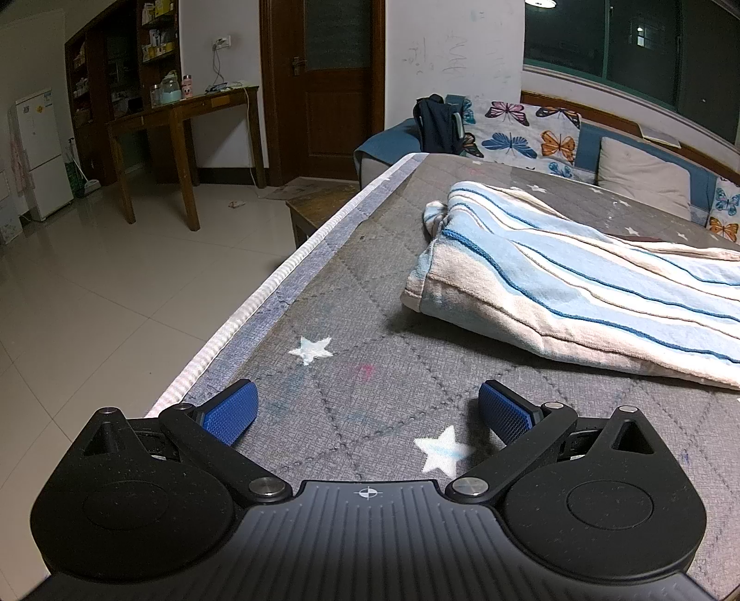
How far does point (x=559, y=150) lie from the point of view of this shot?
about 150 centimetres

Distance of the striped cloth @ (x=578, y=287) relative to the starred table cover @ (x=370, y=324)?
about 16 centimetres

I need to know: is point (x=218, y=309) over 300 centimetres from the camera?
no

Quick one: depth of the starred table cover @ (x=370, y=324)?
about 22 centimetres

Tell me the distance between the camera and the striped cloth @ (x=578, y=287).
about 22 centimetres

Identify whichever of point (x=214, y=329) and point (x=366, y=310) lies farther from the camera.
point (x=214, y=329)

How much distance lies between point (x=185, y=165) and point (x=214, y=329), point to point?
about 128 centimetres

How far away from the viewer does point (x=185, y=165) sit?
about 188 centimetres

